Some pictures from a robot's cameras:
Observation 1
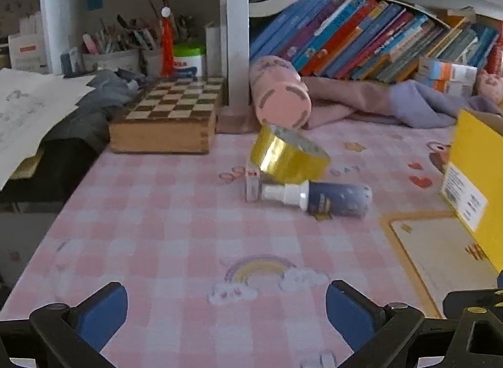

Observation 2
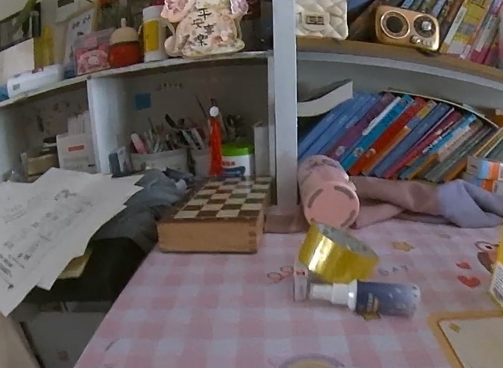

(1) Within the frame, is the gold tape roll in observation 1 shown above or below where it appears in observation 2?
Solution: Above.
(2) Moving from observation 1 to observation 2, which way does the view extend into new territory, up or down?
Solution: Up.
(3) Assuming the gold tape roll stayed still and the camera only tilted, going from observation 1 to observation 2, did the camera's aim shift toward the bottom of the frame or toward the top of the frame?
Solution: Toward the top of the frame.
